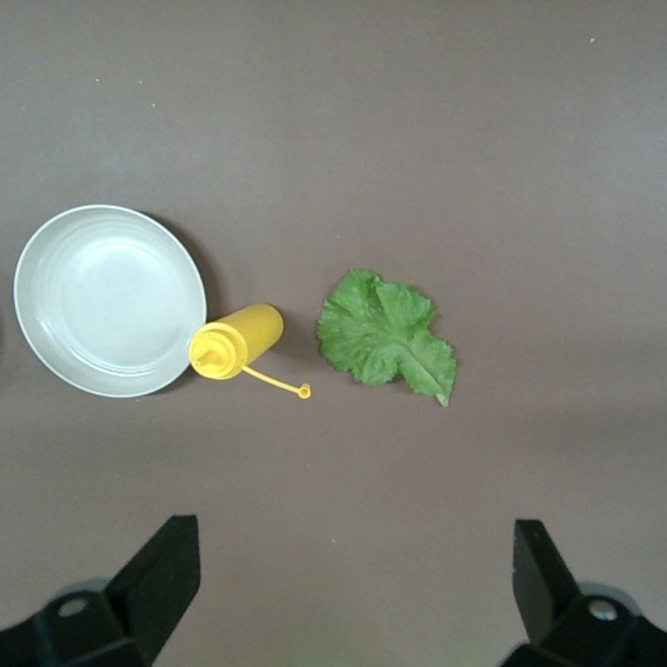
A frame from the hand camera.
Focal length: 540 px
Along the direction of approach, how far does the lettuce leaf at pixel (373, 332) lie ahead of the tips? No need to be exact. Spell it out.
forty centimetres

